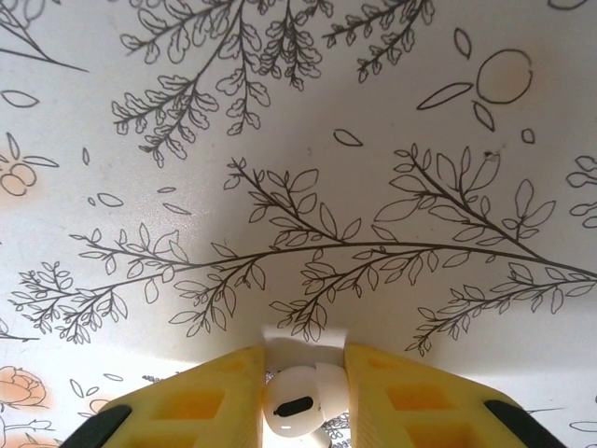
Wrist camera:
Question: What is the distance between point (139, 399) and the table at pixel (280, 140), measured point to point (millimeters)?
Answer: It's about 54 millimeters.

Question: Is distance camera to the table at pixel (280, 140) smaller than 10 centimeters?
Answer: Yes

